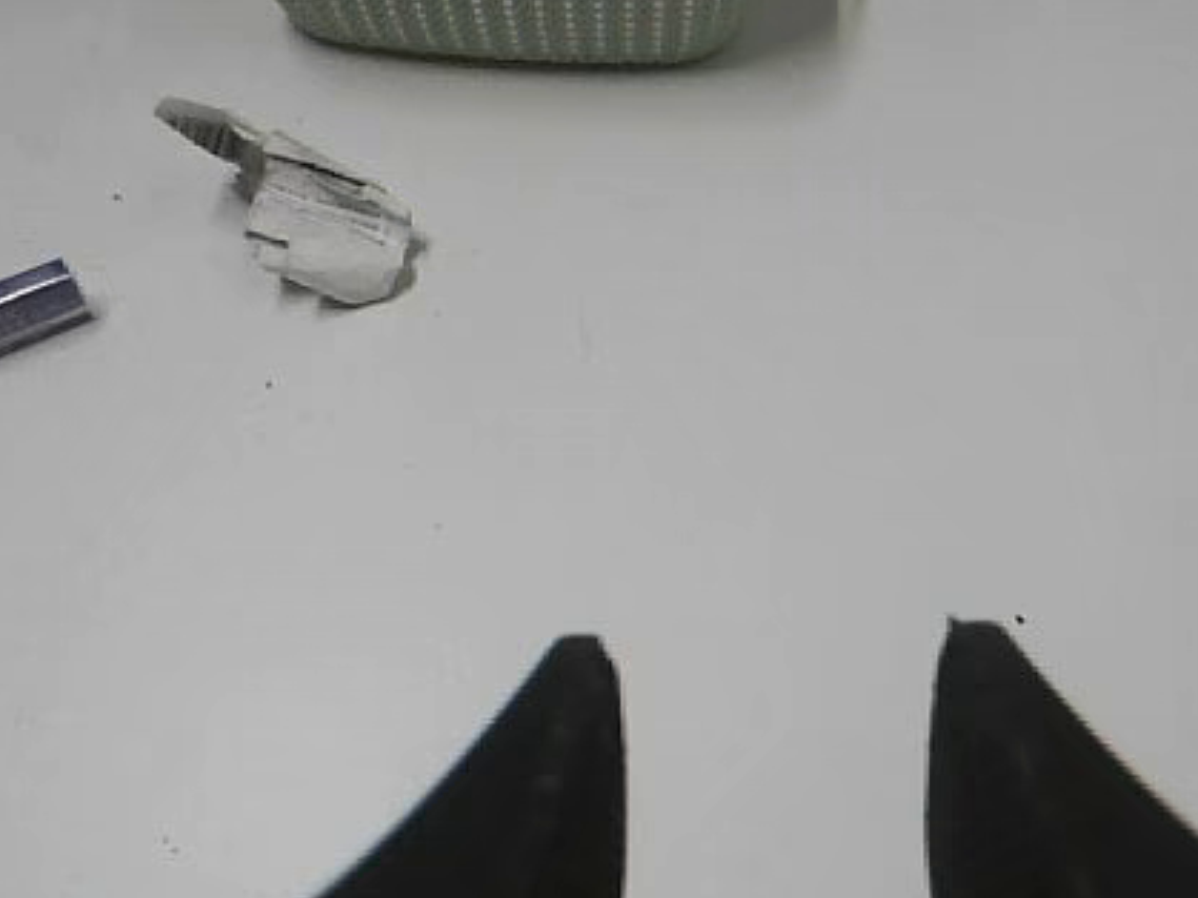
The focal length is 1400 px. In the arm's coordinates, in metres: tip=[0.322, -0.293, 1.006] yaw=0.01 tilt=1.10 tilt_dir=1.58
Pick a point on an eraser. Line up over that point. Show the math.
Eraser: pixel (1, 316)
Where the gripper would land: below the image
Gap right in the image ≈ -0.223 m
Gap up in the image ≈ 0.240 m
Image right, in the arm's axes = (cos(yaw), sin(yaw)) = (cos(0.01), sin(0.01)) = (1.000, 0.010)
Image up, in the arm's axes = (-sin(yaw), cos(yaw)) = (-0.010, 1.000)
Move = gap right * image right + gap up * image up = -0.223 * (1.000, 0.010) + 0.240 * (-0.010, 1.000) = (-0.225, 0.238) m
Target = tip + move = (0.322, -0.293) + (-0.225, 0.238) = (0.097, -0.055) m
Length of the move = sqrt((-0.225)^2 + 0.238^2) = 0.328 m
Already lined up (within 0.02 m)? 0.328 >= 0.02, so no
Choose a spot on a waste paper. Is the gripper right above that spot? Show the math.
Waste paper: pixel (310, 215)
Where the gripper would land: below the image
Gap right in the image ≈ -0.145 m
Gap up in the image ≈ 0.290 m
Image right, in the arm's axes = (cos(yaw), sin(yaw)) = (cos(0.01), sin(0.01)) = (1.000, 0.010)
Image up, in the arm's axes = (-sin(yaw), cos(yaw)) = (-0.010, 1.000)
Move = gap right * image right + gap up * image up = -0.145 * (1.000, 0.010) + 0.290 * (-0.010, 1.000) = (-0.148, 0.289) m
Target = tip + move = (0.322, -0.293) + (-0.148, 0.289) = (0.174, -0.004) m
Length of the move = sqrt((-0.148)^2 + 0.289^2) = 0.325 m
Lined up (within 0.02 m)? 0.325 >= 0.02, so no
